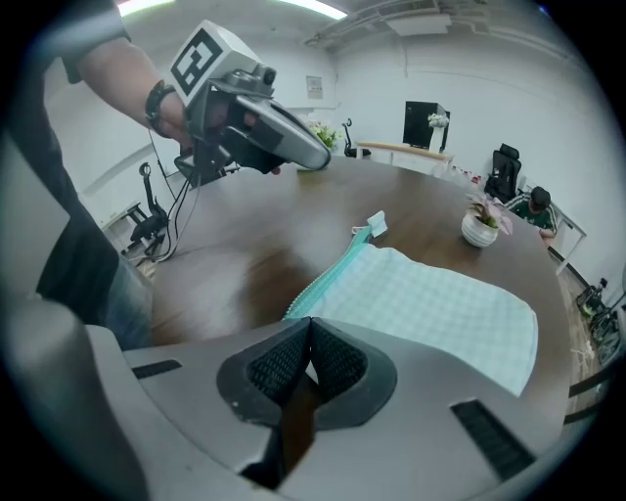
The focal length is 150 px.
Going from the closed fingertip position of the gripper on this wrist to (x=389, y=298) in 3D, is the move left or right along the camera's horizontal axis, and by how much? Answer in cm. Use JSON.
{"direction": "right", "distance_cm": 8.8}

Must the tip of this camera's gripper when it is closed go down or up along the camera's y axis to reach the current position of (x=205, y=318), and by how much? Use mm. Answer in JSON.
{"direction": "down", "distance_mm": 30}

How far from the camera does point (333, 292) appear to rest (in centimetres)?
15.4

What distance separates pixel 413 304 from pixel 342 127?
4.43 m

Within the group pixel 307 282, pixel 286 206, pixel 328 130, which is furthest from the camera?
pixel 328 130

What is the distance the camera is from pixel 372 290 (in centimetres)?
14.9

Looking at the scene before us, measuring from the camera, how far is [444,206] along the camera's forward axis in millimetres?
265

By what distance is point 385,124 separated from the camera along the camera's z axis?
2.35 metres

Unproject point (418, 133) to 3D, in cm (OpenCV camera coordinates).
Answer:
(107.0, -115.8, 107.6)

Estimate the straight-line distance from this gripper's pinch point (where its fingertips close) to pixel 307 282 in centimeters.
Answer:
6.3

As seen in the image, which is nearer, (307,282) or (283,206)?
(307,282)

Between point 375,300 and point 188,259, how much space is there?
300 mm

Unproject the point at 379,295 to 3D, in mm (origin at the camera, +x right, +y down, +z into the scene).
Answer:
(70, 50, 144)

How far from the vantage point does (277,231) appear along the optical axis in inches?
9.67

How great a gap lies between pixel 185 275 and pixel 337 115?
180.30 inches

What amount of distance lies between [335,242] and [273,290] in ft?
0.36

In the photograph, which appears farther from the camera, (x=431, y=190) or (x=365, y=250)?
(x=431, y=190)

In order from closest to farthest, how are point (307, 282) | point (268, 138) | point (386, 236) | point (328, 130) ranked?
point (268, 138), point (307, 282), point (386, 236), point (328, 130)

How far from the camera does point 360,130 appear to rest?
2866mm

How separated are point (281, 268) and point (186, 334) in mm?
142

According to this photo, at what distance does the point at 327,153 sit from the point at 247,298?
0.18m

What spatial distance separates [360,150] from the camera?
4.941 feet

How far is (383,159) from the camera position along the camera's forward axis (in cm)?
261.9

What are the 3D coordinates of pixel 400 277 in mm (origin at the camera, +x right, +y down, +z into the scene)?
(102, 35, 155)

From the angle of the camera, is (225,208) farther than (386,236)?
Yes

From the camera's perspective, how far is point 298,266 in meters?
0.19

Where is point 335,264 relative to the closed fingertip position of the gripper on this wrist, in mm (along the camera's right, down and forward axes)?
(34, -32, 69)
